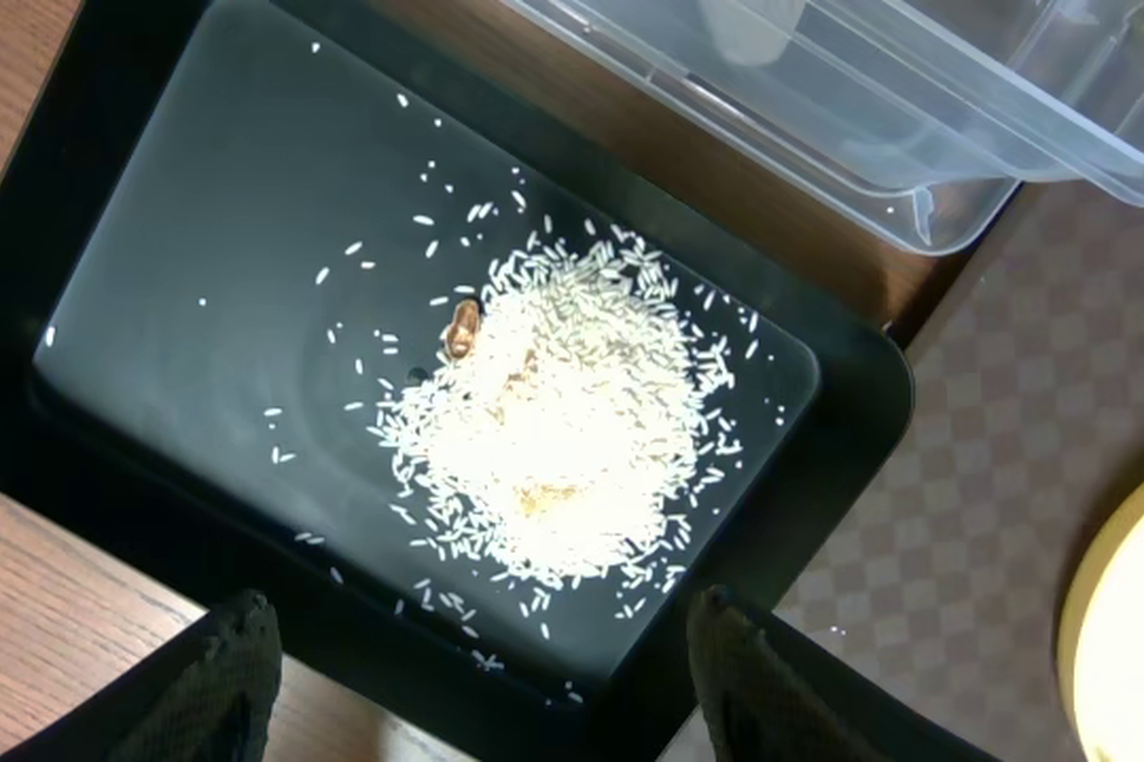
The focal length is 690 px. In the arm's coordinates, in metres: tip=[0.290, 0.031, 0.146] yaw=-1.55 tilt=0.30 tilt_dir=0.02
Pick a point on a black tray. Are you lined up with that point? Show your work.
Black tray: pixel (106, 426)
Going straight down, the gripper lands at: (474, 411)
Offset right in the picture ≈ -0.136 m
Offset up in the picture ≈ -0.008 m
Picture right, in the arm's axes = (cos(yaw), sin(yaw)) = (cos(-1.55), sin(-1.55)) = (0.021, -1.000)
Picture up, in the arm's axes = (-sin(yaw), cos(yaw)) = (1.000, 0.021)
Move = offset right · picture right + offset up · picture up = -0.136 · (0.021, -1.000) + (-0.008) · (1.000, 0.021) = (-0.011, 0.136) m
Target = tip + move = (0.290, 0.031) + (-0.011, 0.136) = (0.279, 0.167) m
Distance to move = √((-0.011)² + 0.136²) = 0.136 m
Lined up (within 0.02 m)? 0.136 ≥ 0.02, so no
